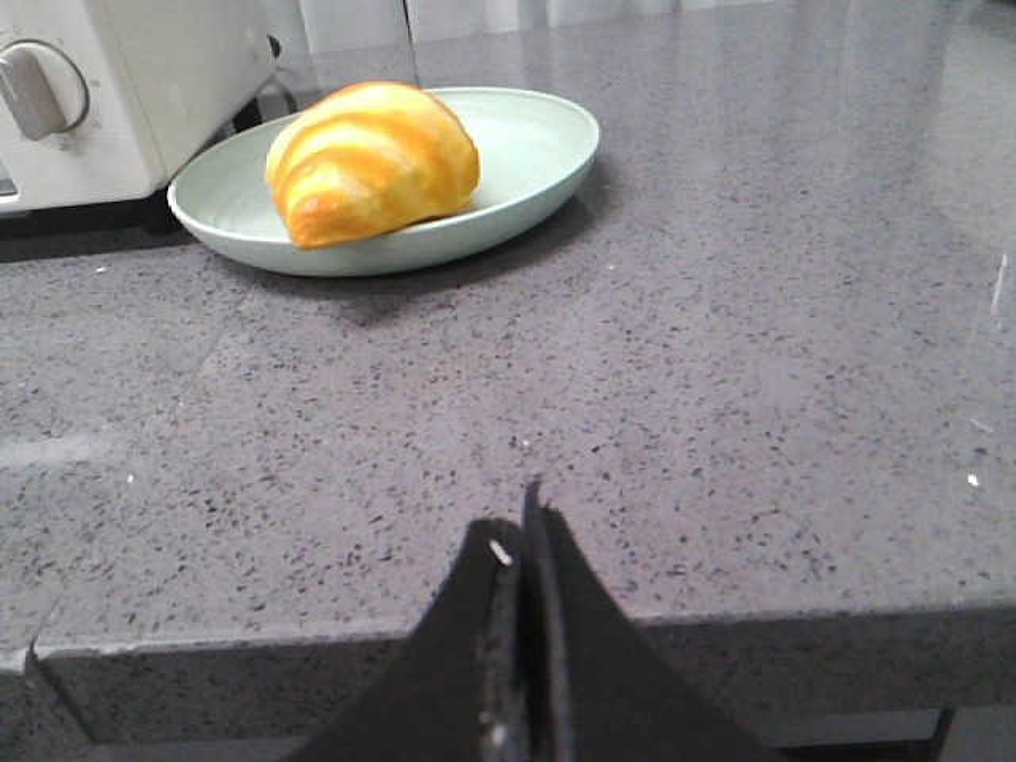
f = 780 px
the bread physical width: 8 cm
